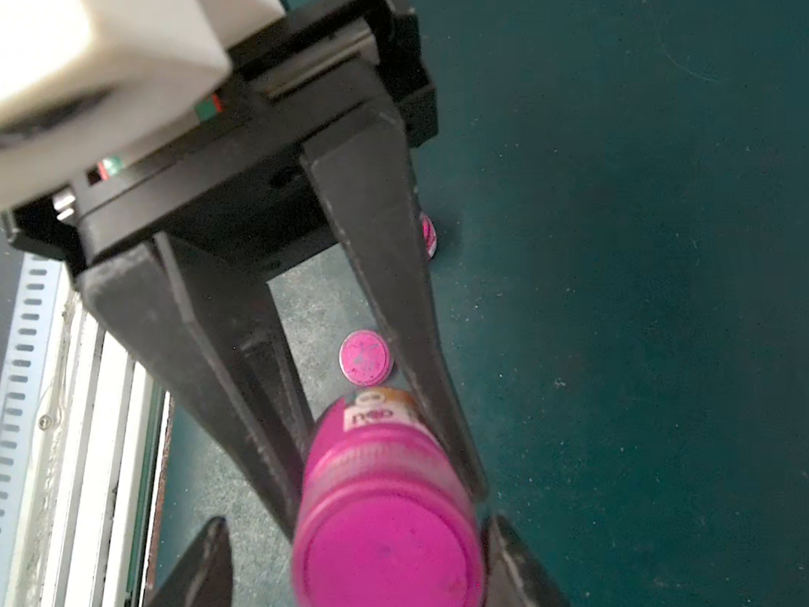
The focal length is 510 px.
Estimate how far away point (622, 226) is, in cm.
30.7
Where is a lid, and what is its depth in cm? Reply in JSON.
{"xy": [365, 360], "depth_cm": 32.4}
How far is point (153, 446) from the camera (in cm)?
35.4
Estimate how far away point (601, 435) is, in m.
0.29
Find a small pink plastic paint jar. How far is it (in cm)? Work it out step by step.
Position in the image: (386, 539)
Edges: (293, 545), (473, 513)
Span in pixels = sqrt((473 - 293)^2 + (545 - 513)^2) = 183 px
Actual span ≈ 2.9 cm
Distance = focal length * actual span / span in pixels = 510 * 2.9 / 183 = 8.1 cm
